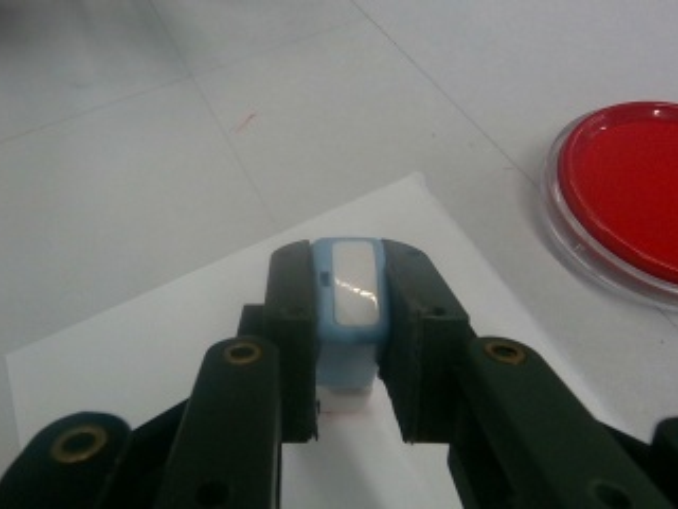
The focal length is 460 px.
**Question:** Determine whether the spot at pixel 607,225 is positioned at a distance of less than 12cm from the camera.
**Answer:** No.

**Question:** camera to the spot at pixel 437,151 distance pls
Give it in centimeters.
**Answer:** 18.3cm.

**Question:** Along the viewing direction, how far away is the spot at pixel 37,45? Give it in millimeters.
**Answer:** 216mm.

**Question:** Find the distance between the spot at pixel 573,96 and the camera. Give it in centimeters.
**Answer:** 19.9cm.

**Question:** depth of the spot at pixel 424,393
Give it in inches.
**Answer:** 2.8in.

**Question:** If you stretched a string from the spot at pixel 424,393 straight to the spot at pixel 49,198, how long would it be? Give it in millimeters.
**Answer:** 164mm.

